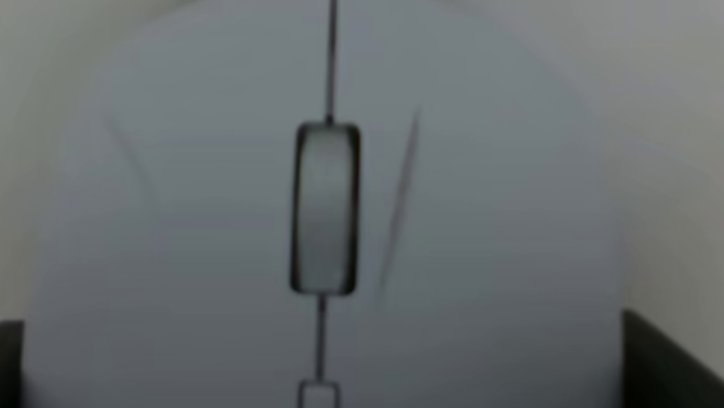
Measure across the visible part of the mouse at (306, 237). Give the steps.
True size: about 5.4 cm
Opposite edges: (39, 237), (614, 237)
Size in pixels = 614 - 39 = 575 px
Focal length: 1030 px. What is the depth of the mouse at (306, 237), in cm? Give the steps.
Distance = focal length * true size / size in pixels = 1030 * 5.4 / 575 = 9.7 cm
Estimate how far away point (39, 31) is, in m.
0.110
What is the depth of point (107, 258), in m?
0.097
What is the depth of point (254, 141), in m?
0.099
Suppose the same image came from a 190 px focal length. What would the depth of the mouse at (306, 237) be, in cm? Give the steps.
Distance = focal length * true size / size in pixels = 190 * 5.4 / 575 = 1.8 cm
